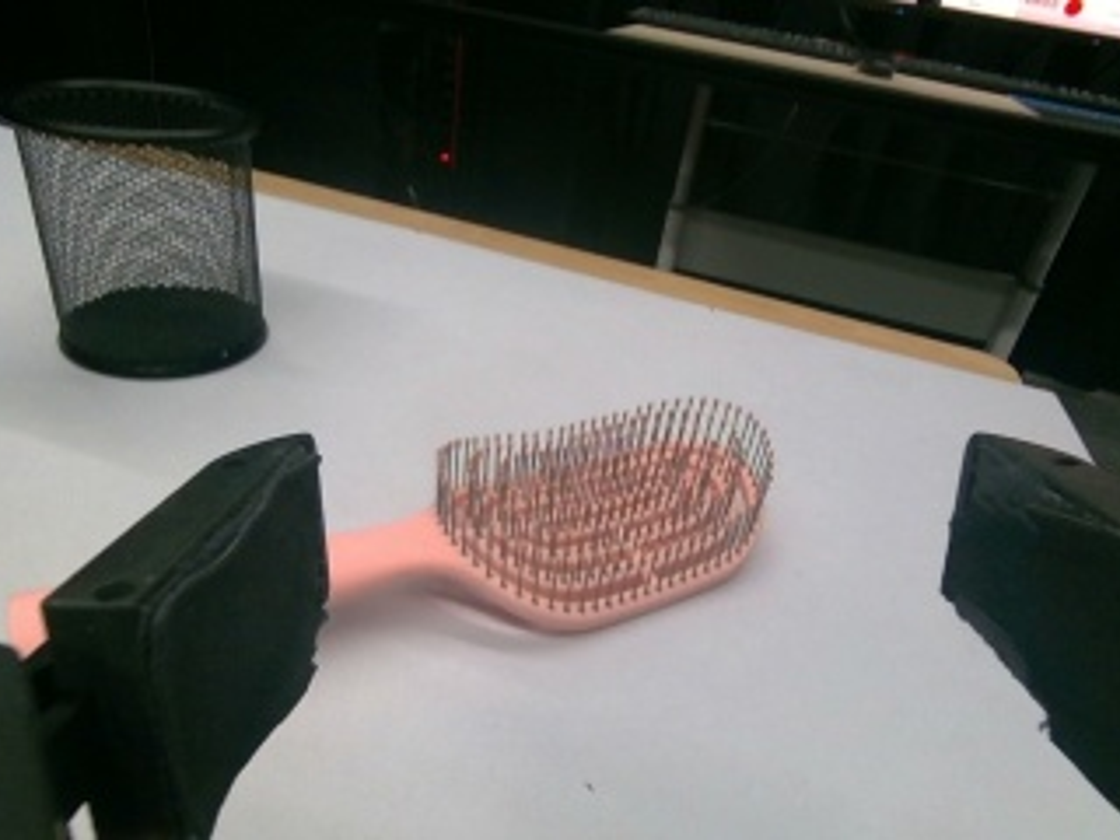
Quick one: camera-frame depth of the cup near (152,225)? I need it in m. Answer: 0.279 meters
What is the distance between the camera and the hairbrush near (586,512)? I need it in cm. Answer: 26.0 centimeters
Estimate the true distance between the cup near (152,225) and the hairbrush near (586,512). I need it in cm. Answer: 19.1 centimeters
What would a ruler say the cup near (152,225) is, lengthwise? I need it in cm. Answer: 12.3 centimeters
